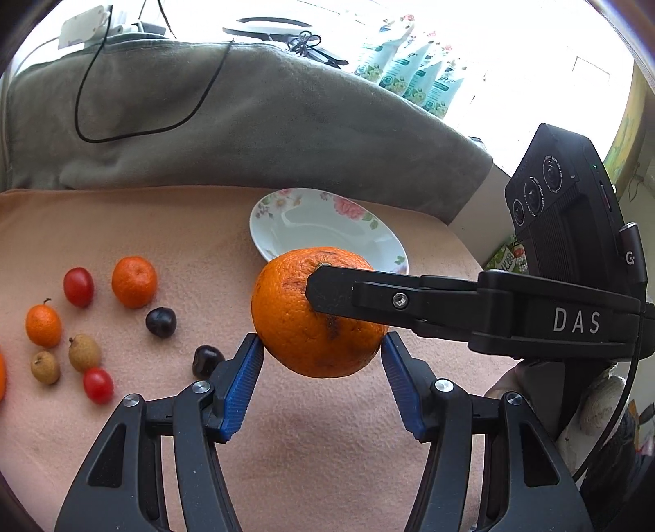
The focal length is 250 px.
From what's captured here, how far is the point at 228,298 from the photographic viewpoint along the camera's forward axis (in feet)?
0.666

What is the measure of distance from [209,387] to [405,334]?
0.206m

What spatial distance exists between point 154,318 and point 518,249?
871mm

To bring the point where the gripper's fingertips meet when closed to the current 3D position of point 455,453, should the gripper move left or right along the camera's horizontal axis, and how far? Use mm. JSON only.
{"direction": "right", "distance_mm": 34}

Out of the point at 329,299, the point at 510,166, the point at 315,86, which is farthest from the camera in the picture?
the point at 510,166

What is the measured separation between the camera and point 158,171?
22.2 cm

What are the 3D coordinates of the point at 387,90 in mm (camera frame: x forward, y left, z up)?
(259, -84, 238)

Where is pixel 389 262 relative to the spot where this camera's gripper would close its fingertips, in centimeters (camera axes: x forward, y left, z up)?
(15.0, -7.6, 4.5)

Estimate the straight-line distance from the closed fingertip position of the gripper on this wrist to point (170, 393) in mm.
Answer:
112

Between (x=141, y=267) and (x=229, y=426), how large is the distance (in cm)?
15.4

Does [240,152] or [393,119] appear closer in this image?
[240,152]

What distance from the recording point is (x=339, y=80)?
0.226 meters

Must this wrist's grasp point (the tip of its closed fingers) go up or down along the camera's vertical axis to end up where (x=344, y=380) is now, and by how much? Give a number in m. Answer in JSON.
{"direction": "down", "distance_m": 0.051}

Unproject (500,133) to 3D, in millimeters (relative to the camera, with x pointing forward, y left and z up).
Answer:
(1183, -1196, 932)

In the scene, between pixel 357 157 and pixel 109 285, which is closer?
pixel 109 285

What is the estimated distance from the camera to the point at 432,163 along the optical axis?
1.172 ft

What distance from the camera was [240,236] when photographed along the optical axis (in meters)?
0.255

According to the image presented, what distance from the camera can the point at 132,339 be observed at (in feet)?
0.473

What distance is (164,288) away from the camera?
0.184 meters

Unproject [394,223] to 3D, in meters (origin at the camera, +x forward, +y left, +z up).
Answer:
(0.385, -0.115, 0.077)

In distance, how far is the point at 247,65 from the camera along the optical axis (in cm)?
18.7

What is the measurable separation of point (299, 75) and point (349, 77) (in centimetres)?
6.3

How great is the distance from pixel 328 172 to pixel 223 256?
17.9 cm

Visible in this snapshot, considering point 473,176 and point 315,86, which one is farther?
point 473,176

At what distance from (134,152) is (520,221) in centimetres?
36.0

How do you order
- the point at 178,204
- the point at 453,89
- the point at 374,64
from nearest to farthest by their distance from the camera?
the point at 178,204 → the point at 374,64 → the point at 453,89

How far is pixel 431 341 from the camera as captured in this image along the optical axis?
24.3cm
